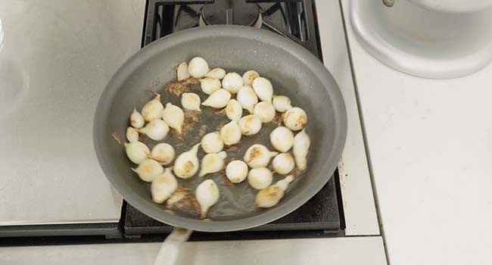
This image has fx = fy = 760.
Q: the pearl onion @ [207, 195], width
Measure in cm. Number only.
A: 2.8
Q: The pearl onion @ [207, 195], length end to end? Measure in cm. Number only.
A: 4.5
